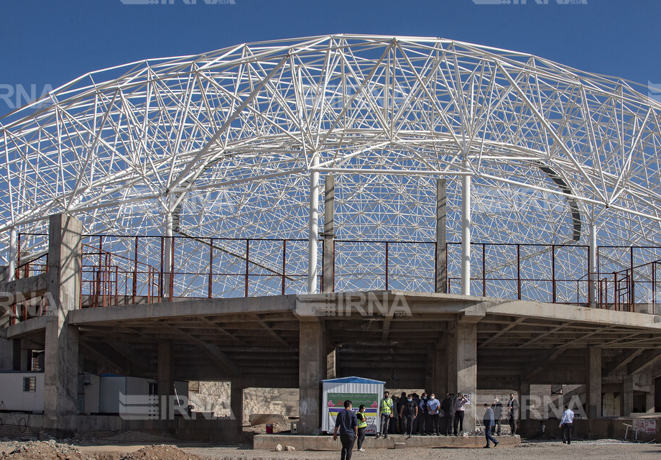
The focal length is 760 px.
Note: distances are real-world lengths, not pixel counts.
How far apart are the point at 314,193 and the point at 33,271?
14.0 metres

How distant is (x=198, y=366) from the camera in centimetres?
3430

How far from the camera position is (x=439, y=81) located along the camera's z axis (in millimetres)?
30020

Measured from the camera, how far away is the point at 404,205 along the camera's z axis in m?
54.7

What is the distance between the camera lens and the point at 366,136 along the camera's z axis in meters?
32.7

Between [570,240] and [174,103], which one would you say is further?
[570,240]

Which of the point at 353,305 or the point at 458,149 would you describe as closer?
the point at 353,305

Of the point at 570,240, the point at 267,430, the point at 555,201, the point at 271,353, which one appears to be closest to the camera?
the point at 267,430

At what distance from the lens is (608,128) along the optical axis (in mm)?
32073

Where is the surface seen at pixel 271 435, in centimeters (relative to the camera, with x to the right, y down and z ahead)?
(-165, 580, 2130)

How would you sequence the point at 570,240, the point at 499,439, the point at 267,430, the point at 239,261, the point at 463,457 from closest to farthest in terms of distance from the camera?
the point at 463,457 < the point at 499,439 < the point at 267,430 < the point at 570,240 < the point at 239,261

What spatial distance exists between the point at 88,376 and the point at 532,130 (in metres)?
21.1

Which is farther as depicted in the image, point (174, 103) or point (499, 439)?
point (174, 103)

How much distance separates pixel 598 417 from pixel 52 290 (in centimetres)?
2062

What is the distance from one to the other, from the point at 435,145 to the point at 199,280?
96.2ft

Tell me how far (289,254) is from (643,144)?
33.6 m

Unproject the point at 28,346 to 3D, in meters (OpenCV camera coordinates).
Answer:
(-12.94, 4.98, 32.78)

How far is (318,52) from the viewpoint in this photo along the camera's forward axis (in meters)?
25.3

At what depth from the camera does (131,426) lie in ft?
89.2

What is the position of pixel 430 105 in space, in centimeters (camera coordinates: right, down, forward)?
(386, -483, 2977)

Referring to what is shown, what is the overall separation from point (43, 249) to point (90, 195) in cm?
655

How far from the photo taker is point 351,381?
21646 millimetres

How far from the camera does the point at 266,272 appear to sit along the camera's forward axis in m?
63.8
